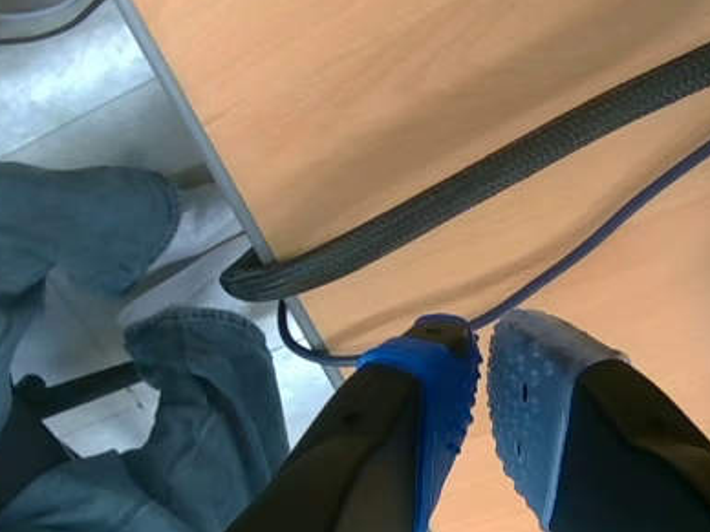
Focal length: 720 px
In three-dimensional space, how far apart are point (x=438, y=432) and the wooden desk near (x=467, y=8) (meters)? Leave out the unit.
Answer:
0.215
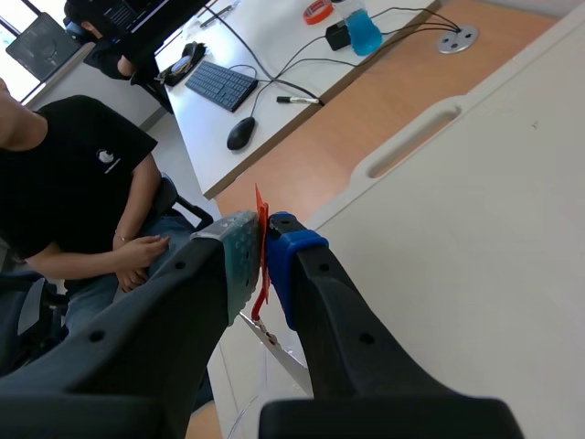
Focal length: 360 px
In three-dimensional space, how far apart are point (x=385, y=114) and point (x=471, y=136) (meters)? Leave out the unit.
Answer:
0.407
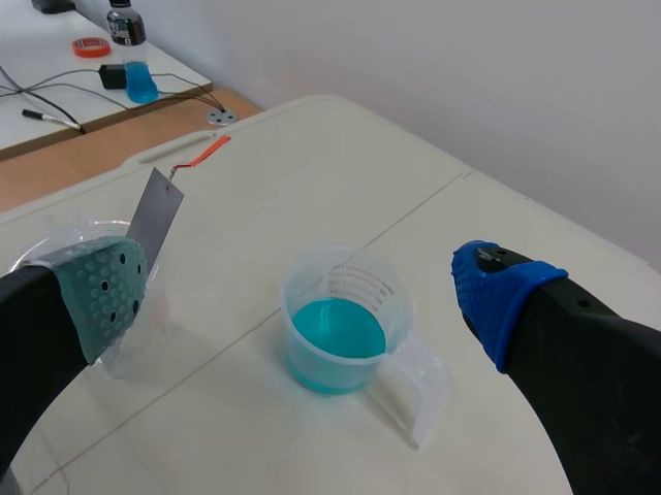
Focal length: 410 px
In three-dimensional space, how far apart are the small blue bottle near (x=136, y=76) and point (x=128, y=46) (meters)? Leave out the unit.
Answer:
0.072
